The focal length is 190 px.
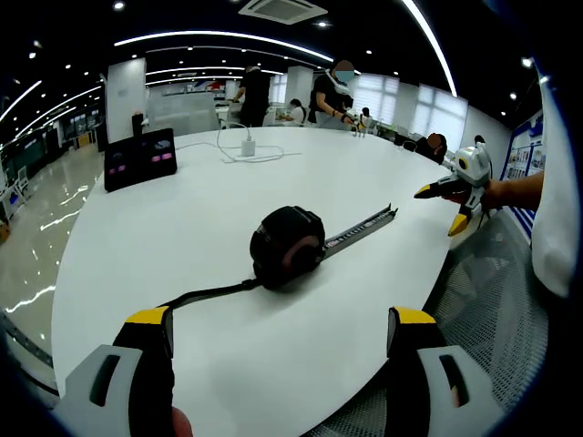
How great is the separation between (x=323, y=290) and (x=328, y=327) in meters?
0.050

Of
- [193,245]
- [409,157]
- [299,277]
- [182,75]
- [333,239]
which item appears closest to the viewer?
[299,277]

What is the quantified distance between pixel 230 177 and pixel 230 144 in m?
0.356

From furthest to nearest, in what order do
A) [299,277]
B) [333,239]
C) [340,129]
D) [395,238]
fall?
[340,129] → [395,238] → [333,239] → [299,277]

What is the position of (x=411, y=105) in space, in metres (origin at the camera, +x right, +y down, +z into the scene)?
(3.461, -3.212, 3.803)

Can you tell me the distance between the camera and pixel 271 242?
18.3cm

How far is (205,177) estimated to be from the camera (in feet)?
1.467

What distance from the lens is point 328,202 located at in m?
0.403

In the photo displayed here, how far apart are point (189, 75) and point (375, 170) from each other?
694.6 cm

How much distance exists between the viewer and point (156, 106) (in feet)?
2.566

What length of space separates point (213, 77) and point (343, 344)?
7.278m

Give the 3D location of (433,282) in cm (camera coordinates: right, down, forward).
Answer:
(23.9, 10.1, 23.5)

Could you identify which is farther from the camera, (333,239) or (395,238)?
(395,238)

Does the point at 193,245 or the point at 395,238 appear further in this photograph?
the point at 395,238

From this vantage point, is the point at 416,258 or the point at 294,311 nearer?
the point at 294,311

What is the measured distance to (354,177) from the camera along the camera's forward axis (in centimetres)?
56.0

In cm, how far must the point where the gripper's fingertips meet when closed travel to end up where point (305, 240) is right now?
8.6

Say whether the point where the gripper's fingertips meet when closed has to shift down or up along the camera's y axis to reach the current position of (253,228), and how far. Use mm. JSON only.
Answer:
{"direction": "up", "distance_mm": 47}

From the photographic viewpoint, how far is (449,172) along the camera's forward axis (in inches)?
43.57

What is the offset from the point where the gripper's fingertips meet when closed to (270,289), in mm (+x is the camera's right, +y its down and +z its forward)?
(-23, 22, 101)

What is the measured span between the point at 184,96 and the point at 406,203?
1267 millimetres

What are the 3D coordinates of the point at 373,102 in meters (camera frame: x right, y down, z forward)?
(2.707, -3.673, 4.719)

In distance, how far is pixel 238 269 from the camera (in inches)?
9.31

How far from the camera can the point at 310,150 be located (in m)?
0.748

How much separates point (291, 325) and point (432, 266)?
0.886 ft

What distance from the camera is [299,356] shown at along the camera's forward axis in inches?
6.08

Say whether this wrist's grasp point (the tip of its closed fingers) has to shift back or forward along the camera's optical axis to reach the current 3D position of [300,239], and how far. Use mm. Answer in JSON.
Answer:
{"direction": "forward", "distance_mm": 68}
